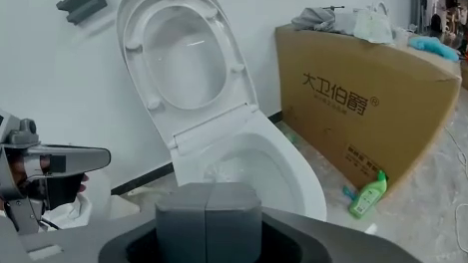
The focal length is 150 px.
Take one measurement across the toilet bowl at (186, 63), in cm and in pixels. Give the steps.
True span ≈ 37.2 cm
Edge pixels: (163, 138), (252, 88)
Apparent span = sqrt((252 - 163)^2 + (138 - 88)^2) = 102 px
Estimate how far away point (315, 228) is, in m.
0.062
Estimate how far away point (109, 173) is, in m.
0.883
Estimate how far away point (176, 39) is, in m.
0.457
